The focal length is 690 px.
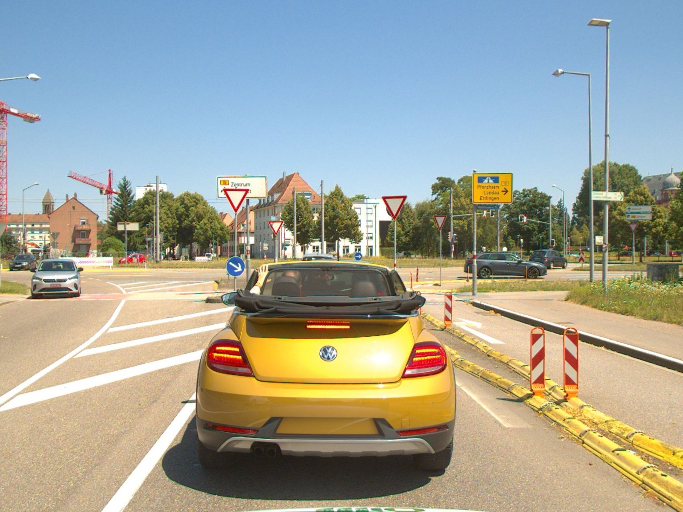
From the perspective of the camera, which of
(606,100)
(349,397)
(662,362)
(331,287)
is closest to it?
(349,397)

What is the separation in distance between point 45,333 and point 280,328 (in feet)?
36.5

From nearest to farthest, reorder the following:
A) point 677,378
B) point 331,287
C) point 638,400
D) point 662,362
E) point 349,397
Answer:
point 349,397 → point 331,287 → point 638,400 → point 677,378 → point 662,362

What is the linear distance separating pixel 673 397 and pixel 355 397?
5074 mm

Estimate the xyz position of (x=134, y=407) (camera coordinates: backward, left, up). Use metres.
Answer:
(-6.87, 2.07, -1.44)

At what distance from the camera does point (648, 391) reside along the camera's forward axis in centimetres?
805

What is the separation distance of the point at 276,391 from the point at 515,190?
2264 cm

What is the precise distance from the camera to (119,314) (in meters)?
18.1

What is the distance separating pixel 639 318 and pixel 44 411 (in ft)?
41.0

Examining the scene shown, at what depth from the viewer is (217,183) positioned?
25238 millimetres

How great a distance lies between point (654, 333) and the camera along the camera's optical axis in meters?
12.6

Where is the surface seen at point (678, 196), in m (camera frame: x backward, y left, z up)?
(-24.45, -11.90, 1.98)

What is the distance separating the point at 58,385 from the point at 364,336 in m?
5.19

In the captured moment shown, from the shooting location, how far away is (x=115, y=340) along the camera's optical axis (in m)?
12.6

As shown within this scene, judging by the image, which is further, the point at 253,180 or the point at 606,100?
the point at 253,180

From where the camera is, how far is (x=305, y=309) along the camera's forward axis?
4638mm

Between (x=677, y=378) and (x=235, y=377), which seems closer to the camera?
(x=235, y=377)

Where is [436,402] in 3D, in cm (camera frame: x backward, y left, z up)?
(-430, -59, -87)

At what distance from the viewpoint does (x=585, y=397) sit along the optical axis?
7.59 metres

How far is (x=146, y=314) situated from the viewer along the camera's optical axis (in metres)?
17.9

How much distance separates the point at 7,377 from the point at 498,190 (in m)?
20.1

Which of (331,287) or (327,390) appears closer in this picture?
(327,390)

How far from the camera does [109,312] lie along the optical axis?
18828 mm
